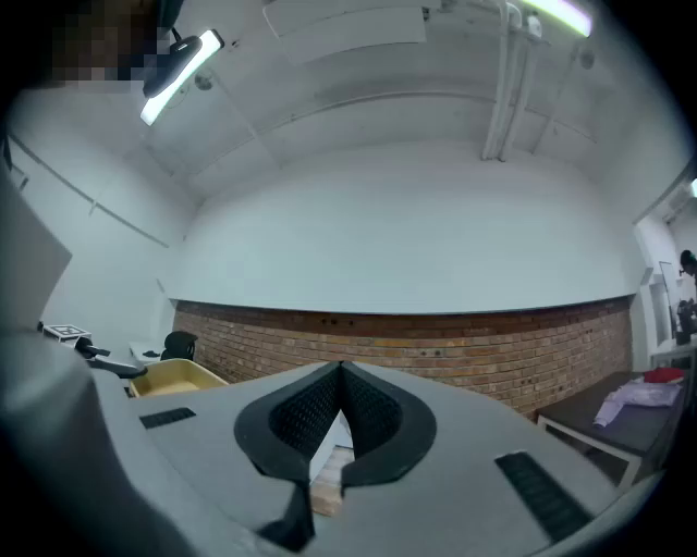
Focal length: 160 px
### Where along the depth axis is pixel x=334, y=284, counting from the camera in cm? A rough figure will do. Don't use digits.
One hundred four centimetres.

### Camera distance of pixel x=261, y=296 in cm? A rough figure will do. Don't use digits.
One hundred sixteen centimetres.

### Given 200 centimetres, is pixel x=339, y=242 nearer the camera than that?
Yes.

